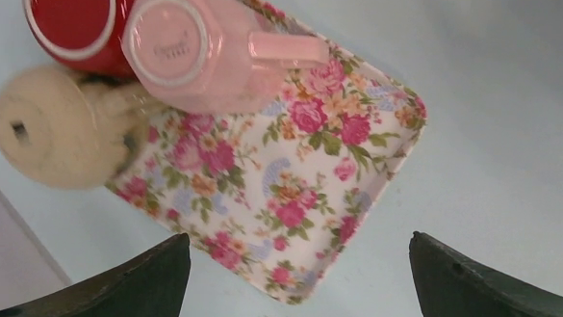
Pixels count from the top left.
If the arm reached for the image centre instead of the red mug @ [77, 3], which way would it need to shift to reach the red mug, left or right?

left

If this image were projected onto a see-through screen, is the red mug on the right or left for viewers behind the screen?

right

